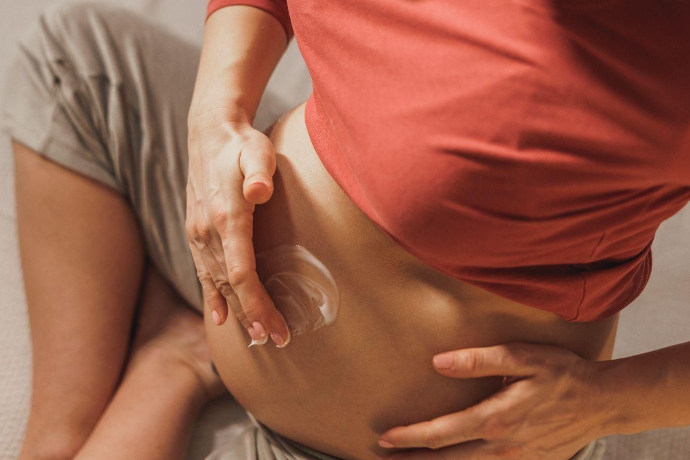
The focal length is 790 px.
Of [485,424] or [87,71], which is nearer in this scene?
[485,424]

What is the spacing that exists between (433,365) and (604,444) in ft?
0.96

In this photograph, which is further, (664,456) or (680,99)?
(664,456)

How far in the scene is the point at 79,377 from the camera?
90 centimetres

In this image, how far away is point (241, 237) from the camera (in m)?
0.71

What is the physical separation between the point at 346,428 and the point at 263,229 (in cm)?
20

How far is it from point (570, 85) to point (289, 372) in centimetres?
38

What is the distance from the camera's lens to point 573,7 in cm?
49

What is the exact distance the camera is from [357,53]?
594 mm

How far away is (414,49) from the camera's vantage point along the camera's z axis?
55cm

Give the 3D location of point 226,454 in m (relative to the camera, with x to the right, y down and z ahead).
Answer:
(-0.12, 0.23, 0.81)

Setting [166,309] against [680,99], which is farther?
[166,309]

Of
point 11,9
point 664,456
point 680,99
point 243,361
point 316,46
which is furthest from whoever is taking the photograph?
point 11,9

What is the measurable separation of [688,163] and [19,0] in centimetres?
112

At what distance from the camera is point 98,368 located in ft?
3.01

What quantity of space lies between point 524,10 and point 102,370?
0.65m

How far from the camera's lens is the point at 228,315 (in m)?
0.78

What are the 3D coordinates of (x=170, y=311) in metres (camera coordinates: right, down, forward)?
(-0.23, 0.10, 1.02)

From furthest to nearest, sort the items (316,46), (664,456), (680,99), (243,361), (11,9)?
(11,9)
(664,456)
(243,361)
(316,46)
(680,99)

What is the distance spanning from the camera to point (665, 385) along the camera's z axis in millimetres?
686

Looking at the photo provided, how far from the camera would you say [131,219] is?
0.96 m

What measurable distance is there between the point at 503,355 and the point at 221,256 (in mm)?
275

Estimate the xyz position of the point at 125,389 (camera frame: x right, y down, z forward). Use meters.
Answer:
(-0.26, 0.19, 0.93)
